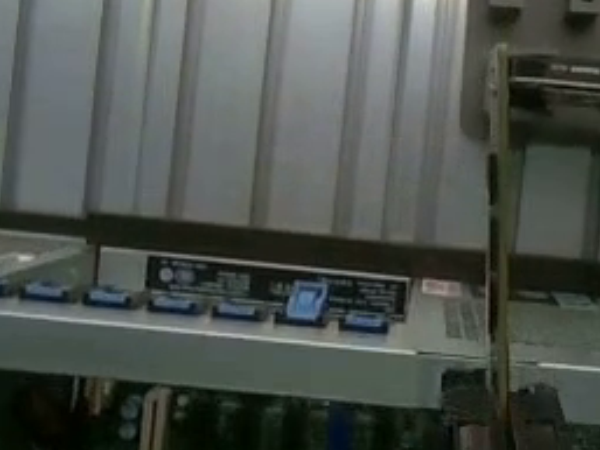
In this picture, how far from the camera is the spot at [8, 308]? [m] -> roughly 0.292 m
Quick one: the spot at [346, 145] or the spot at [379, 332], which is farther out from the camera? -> the spot at [346, 145]
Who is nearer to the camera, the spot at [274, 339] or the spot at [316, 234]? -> the spot at [274, 339]
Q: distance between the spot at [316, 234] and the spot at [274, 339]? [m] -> roughly 0.165 m
